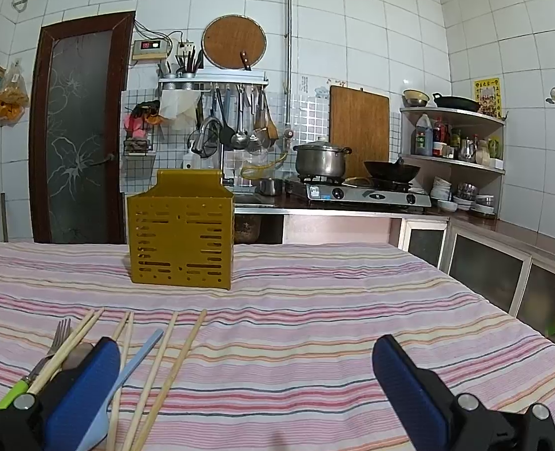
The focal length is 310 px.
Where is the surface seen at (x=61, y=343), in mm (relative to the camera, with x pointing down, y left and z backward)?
(118, 216, -235)

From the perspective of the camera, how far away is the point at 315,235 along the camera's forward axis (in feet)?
4.293

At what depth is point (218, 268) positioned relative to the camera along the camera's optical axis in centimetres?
42.2

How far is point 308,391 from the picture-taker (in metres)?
0.222

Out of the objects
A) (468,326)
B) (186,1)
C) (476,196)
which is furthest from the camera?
(476,196)

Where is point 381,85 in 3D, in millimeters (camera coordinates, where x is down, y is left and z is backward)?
(-935, -710, -1815)

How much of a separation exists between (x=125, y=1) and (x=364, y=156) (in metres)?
1.788

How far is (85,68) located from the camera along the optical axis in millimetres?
1369

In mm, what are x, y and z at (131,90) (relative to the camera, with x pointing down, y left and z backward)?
(-780, 794, -1457)

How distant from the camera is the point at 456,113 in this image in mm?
1595

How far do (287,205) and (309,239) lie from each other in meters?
0.172

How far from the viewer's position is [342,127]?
5.836ft

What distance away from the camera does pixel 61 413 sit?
53mm

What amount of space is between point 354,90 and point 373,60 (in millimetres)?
308

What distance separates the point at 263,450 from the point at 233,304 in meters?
0.214

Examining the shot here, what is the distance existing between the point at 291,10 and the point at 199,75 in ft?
2.439

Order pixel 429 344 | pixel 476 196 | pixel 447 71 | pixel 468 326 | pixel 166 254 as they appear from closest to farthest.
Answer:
pixel 429 344 → pixel 468 326 → pixel 166 254 → pixel 476 196 → pixel 447 71

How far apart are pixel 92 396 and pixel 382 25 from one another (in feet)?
7.796

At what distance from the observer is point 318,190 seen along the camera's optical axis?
1.310m

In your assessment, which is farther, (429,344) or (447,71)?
(447,71)

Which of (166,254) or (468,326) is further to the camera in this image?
(166,254)

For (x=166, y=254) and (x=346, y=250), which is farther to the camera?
(x=346, y=250)

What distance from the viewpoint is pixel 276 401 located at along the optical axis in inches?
8.19
